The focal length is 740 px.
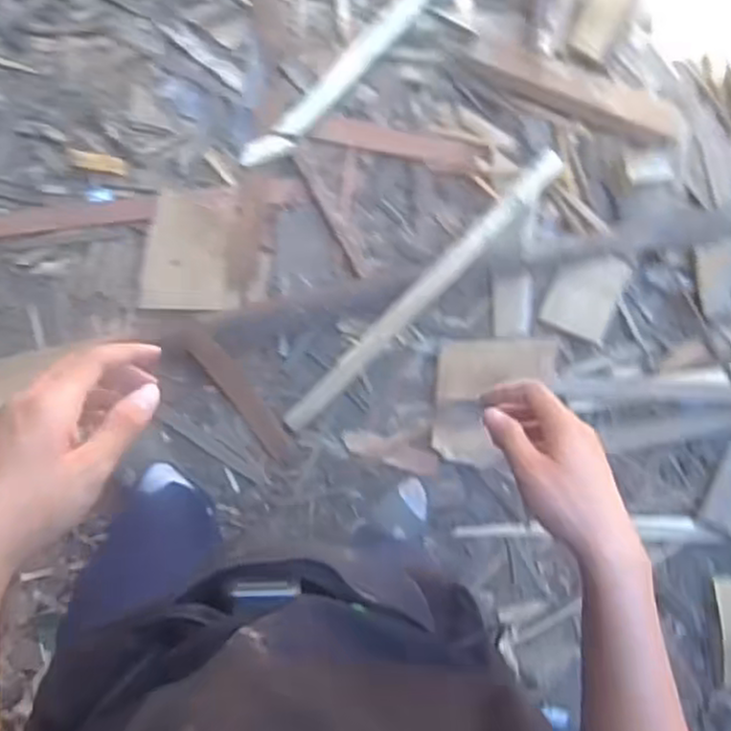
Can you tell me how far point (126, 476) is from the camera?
55.32 inches

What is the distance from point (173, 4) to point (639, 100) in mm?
949

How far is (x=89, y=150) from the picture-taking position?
150.5cm

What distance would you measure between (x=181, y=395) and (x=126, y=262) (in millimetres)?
281

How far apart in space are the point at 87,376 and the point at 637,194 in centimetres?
130.9

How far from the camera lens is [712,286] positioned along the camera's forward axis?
152.0cm

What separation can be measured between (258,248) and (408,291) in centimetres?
32.2

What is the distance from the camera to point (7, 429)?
41.7 centimetres

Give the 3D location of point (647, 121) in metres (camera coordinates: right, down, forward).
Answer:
(0.579, -0.497, 1.534)

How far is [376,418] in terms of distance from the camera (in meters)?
1.508

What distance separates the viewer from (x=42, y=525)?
389 millimetres

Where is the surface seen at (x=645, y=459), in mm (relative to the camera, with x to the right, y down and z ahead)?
(611, 206, 1569)

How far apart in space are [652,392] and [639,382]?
1.51 inches

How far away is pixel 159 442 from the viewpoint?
147.1cm

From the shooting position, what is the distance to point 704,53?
153.2 cm

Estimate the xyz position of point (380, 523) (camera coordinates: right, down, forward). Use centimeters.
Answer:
(3.2, 33.2, 151.2)

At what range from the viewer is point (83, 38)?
150.9 centimetres

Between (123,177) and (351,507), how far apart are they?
31.49 inches
